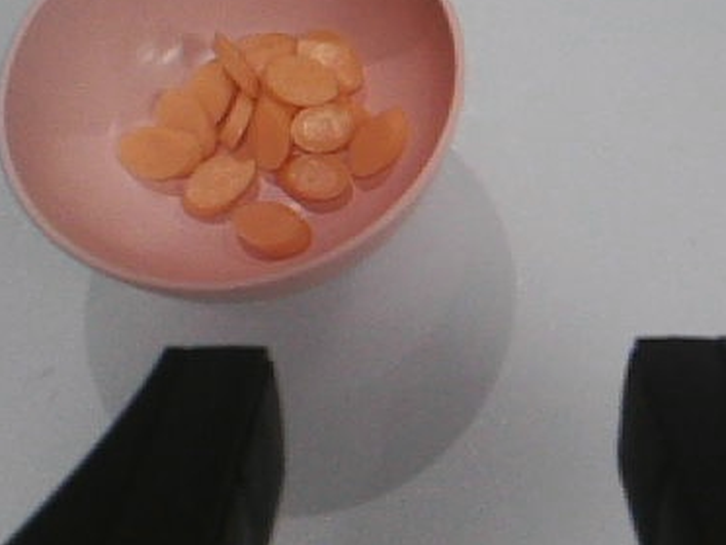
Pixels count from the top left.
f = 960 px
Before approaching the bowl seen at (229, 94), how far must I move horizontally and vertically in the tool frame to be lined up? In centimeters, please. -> 7.2 centimeters left and 2.6 centimeters down
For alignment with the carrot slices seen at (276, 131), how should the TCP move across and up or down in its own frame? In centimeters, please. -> 5.4 centimeters left and 3.3 centimeters down
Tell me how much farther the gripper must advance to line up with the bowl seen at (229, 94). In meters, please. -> 0.214 meters
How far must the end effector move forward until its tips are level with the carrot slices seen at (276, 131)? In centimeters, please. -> 19.8 centimeters
